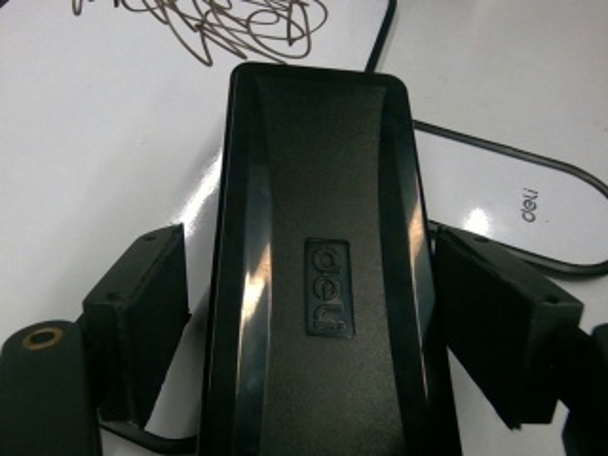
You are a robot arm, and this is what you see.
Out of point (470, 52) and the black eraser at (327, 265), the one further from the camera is point (470, 52).
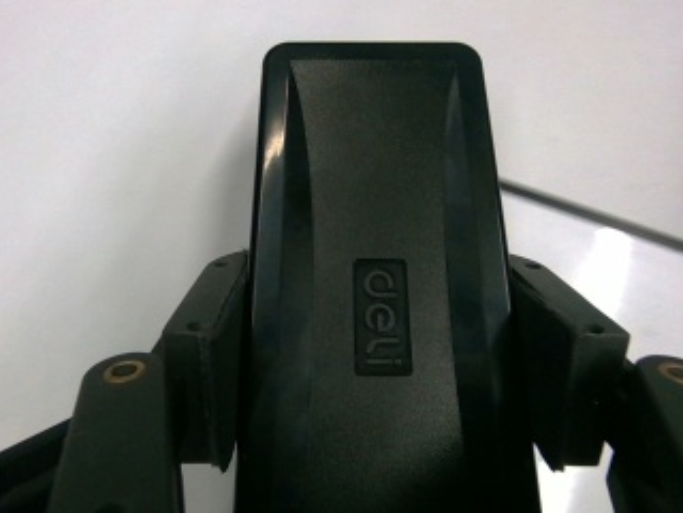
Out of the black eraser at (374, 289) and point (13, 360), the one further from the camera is point (13, 360).
